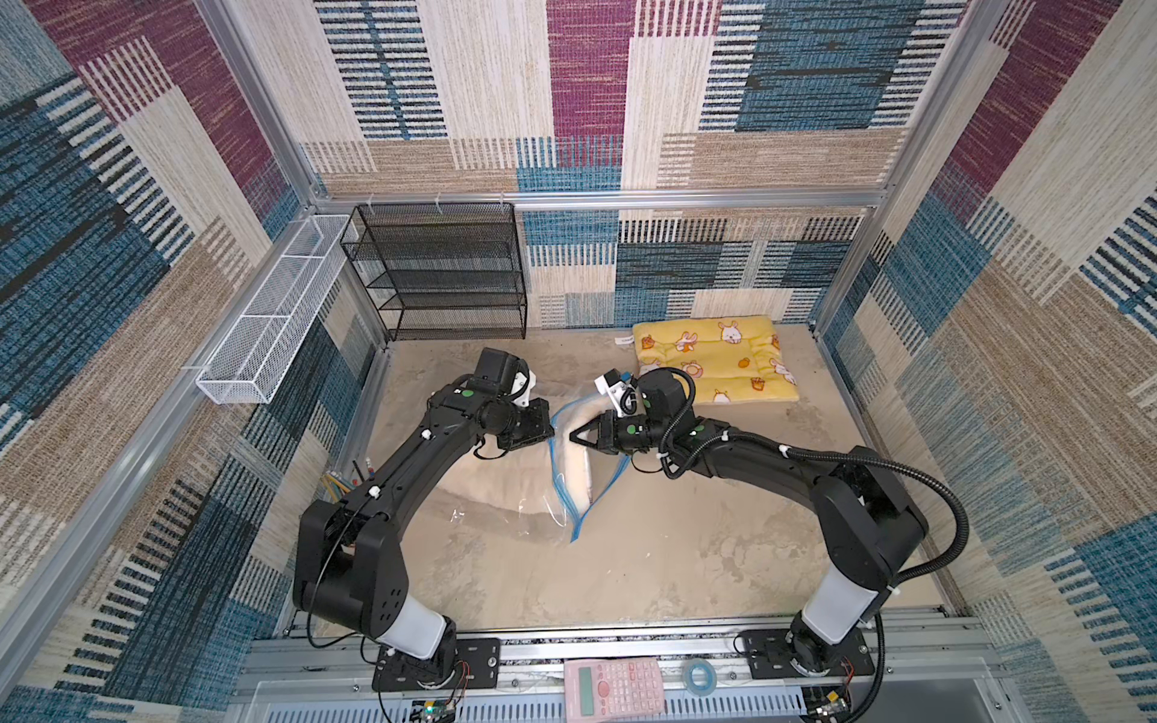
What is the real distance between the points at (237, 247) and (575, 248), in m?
0.65
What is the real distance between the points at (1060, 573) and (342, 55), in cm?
134.2
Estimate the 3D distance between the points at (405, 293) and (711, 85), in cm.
82.1
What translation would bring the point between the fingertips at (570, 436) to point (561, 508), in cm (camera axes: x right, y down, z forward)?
-1.5, 12.2, -3.2
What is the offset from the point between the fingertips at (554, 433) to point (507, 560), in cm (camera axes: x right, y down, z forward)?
-9.0, 23.9, 0.6
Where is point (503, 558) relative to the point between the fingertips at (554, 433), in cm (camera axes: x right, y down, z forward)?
-9.7, 23.7, 1.1
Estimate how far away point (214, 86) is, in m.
0.71
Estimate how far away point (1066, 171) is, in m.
0.61
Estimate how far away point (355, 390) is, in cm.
113.6
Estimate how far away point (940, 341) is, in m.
0.85
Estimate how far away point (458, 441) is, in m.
0.57
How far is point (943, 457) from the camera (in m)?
0.85
